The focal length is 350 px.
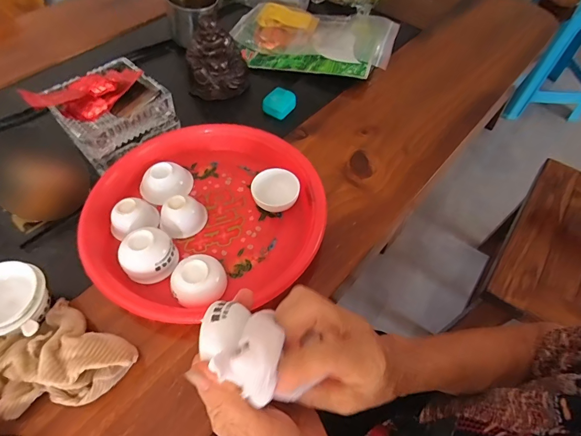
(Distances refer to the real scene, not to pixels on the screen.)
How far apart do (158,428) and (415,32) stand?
28.58 inches

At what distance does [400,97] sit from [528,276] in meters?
0.471

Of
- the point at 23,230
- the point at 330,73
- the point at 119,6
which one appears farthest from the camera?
the point at 119,6

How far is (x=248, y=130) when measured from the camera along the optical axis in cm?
45.1

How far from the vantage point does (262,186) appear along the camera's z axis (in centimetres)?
39.3

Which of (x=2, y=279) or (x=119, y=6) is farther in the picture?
(x=119, y=6)

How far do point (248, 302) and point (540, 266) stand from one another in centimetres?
73.9

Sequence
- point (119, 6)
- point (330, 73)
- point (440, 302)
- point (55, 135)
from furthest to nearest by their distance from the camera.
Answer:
point (440, 302)
point (119, 6)
point (330, 73)
point (55, 135)

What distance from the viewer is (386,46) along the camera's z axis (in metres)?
0.562

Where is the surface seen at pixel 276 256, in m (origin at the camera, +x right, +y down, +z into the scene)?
(-0.015, 0.041, 0.374)

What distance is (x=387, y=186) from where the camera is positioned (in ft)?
1.445

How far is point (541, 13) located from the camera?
2.421 ft

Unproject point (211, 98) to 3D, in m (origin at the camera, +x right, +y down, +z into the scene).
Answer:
(-0.122, -0.185, 0.548)

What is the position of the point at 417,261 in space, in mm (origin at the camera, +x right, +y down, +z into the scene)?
(449, 153, 1252)

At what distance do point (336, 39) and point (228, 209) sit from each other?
36.3cm

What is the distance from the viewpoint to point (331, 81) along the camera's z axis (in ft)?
1.802

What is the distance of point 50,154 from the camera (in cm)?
46.5

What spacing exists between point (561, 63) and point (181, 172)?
1.886 m

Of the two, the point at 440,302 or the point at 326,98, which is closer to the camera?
the point at 326,98

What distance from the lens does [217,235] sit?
15.42 inches

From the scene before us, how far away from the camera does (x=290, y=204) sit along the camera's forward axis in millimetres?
395

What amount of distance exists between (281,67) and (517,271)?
2.029 feet

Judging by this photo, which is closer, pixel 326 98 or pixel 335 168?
pixel 335 168
